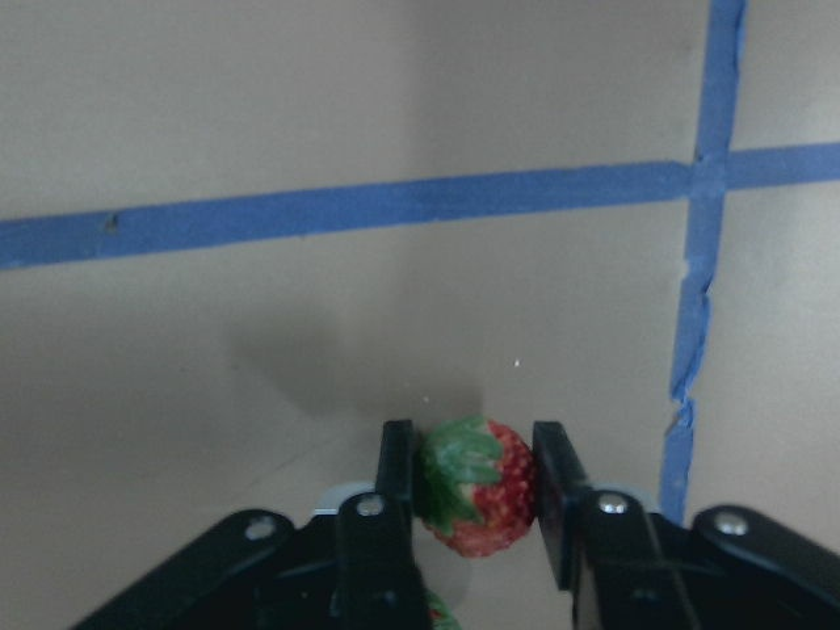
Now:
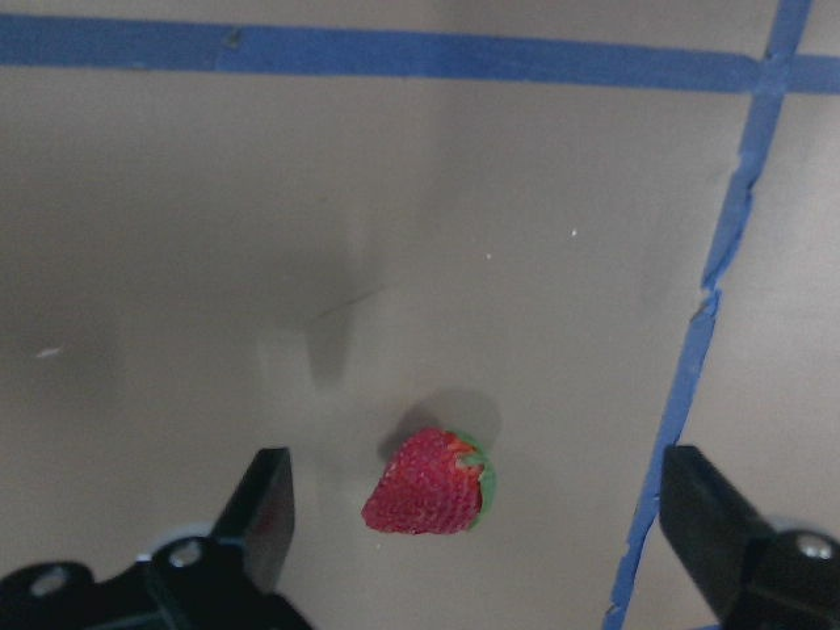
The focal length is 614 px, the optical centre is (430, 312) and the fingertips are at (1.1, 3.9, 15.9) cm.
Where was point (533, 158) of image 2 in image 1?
[457, 295]
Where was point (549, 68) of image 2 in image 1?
[458, 205]
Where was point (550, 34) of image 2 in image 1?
[452, 171]
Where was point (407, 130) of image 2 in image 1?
[313, 288]
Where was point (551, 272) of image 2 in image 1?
[499, 406]
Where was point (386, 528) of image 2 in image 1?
out of view
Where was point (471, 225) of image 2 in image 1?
[401, 371]
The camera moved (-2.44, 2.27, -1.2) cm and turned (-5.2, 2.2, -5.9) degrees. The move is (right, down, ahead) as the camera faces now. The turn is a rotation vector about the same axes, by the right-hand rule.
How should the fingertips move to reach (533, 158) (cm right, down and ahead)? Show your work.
Same point in image 1: (457, 295)
Lens distortion: small
Without the rotation = (457, 295) rotated by (5.2, -2.2, 5.9) degrees = (438, 241)
Parallax in x = 438 - 533 = -95 px
Pixels from centre = 438 - 430 = 8 px
Depth = (focal length * move right - pixels from centre * move ahead) / parallax = (614 * (-2.44) - 8 * (-1.2)) / (-95) = (-1498.16 - (-9.6)) / (-95) = -1488.56 / (-95) = 15.7 cm
Right of the camera = (x - centre x) * depth / focal length = (533 - 430) * 15.7 / 614 = 2.6 cm
Down from the camera = (y - centre y) * depth / focal length = (158 - 312) * 15.7 / 614 = -3.9 cm
From the fingertips = (right, down, depth) - fingertips = (2.6, -3.9, 15.7) - (1.1, 3.9, 15.9) = (1.5, -7.8, -0.2) cm
Between the fingers? no
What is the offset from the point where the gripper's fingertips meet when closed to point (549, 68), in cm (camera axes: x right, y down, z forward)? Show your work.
Same point in image 1: (458, 205)
Lens distortion: small
Without the rotation = (458, 205) rotated by (5.2, -2.2, 5.9) degrees = (449, 149)
Parallax in x = 449 - 549 = -100 px
Pixels from centre = 449 - 430 = 19 px
Depth = (focal length * move right - pixels from centre * move ahead) / parallax = (614 * (-2.44) - 19 * (-1.2)) / (-100) = (-1498.16 - (-22.8)) / (-100) = -1475.36 / (-100) = 14.8 cm
Right of the camera = (x - centre x) * depth / focal length = (549 - 430) * 14.8 / 614 = 2.9 cm
Down from the camera = (y - centre y) * depth / focal length = (68 - 312) * 14.8 / 614 = -5.9 cm
From the fingertips = (right, down, depth) - fingertips = (2.9, -5.9, 14.8) - (1.1, 3.9, 15.9) = (1.8, -9.8, -1.1) cm
Between the fingers? no
